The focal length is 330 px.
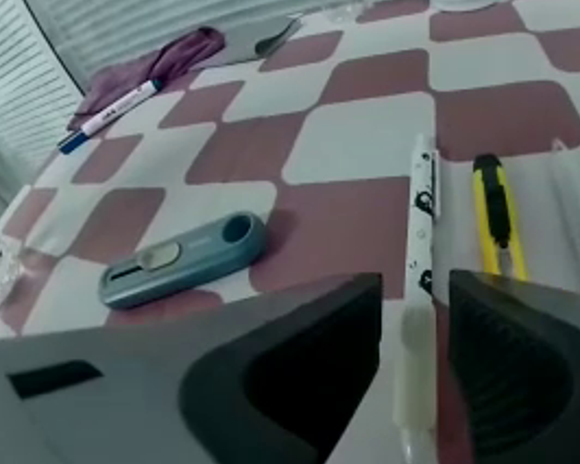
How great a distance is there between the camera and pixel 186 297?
0.19 meters

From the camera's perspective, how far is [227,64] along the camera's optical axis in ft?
1.17

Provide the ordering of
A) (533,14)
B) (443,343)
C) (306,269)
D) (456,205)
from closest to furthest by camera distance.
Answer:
(443,343), (456,205), (306,269), (533,14)

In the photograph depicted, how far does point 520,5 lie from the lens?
19.7 centimetres

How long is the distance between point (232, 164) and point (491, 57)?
0.20m

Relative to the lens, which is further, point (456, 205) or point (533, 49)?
point (533, 49)

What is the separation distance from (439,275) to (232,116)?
8.55 inches

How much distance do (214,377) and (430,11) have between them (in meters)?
0.34

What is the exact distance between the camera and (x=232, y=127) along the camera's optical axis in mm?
265

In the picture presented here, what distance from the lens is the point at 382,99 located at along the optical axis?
205 millimetres

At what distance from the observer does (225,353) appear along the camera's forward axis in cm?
7.4

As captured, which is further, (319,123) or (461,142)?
(319,123)

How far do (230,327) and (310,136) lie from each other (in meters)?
0.16

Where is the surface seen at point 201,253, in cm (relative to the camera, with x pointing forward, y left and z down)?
(17.8, 4.3, 1.1)

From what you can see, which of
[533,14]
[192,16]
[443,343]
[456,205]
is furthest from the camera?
[192,16]

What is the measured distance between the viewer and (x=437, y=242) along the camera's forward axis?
135mm

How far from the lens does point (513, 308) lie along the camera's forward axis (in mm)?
75

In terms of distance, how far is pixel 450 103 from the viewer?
0.570ft

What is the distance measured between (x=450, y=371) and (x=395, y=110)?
15.4cm

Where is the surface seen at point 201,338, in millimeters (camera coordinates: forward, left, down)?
(80, 20, 24)

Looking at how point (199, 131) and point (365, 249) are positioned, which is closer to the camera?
point (365, 249)

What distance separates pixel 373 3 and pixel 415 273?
338 mm

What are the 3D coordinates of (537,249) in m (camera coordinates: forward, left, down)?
(0.109, -0.094, 0.014)
